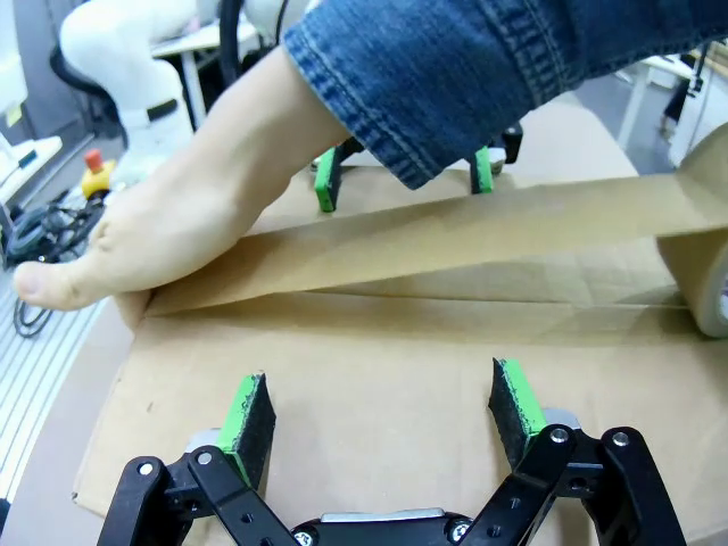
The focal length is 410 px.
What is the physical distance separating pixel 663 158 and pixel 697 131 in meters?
0.53

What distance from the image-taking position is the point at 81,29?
0.36 meters

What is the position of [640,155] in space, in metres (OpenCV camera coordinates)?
(1.945, -0.898, 2.352)

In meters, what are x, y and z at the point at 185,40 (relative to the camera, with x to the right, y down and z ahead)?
(-0.697, -0.950, 1.320)

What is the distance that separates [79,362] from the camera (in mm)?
298

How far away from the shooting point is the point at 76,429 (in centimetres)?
25.3

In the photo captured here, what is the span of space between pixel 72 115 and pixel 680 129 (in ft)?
14.65

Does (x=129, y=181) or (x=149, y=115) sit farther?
(x=129, y=181)

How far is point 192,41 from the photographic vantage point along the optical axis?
4.189 ft

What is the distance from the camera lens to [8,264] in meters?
0.58

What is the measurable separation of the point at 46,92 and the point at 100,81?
2.83 m

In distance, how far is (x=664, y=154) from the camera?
7.904 feet

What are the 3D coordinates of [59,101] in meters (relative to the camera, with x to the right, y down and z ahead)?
(-2.332, -1.390, 2.332)

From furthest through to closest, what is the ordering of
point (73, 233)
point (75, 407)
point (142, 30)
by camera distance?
1. point (73, 233)
2. point (142, 30)
3. point (75, 407)

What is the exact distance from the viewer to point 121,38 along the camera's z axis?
16.31 inches

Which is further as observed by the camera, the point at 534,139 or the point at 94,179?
the point at 94,179

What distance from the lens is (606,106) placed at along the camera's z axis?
110.97 inches

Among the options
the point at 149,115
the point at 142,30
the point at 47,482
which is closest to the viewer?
the point at 47,482

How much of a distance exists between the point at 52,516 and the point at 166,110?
554 mm

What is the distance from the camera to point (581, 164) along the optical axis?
489mm

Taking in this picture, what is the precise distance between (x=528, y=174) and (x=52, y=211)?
79.1 centimetres

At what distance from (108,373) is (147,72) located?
43.4 centimetres

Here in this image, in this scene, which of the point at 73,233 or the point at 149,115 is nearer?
the point at 149,115
